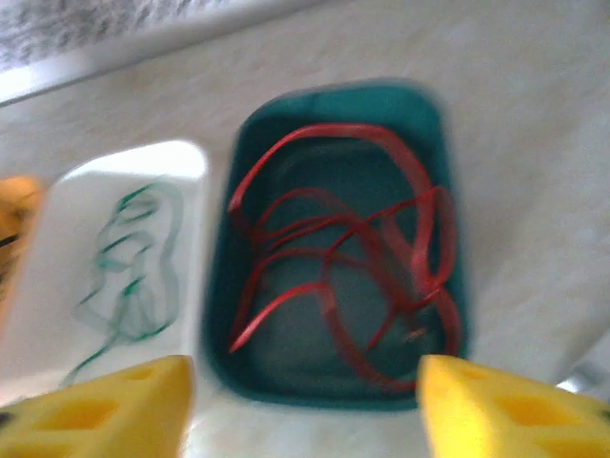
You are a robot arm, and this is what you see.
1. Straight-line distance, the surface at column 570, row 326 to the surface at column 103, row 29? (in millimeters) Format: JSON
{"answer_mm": 607}
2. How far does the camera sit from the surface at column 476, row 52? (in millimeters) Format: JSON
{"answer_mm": 379}
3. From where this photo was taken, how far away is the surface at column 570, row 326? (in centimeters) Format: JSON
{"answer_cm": 24.4}
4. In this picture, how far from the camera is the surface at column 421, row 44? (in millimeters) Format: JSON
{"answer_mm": 403}
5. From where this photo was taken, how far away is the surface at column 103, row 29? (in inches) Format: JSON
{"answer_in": 19.4}
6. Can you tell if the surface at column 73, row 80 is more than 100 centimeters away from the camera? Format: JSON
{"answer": false}
